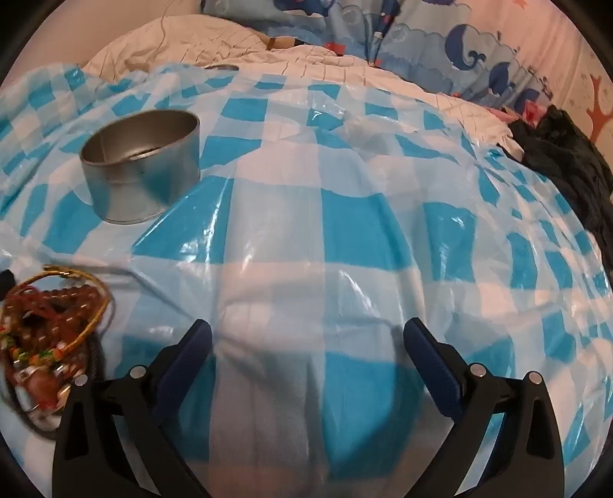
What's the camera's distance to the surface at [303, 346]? 3.6 inches
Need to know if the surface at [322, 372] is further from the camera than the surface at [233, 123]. no
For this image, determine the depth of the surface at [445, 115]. 14.3 inches
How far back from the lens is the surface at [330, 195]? 5.2 inches
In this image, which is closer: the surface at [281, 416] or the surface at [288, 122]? the surface at [281, 416]
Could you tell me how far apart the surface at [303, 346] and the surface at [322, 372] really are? 0.5 inches
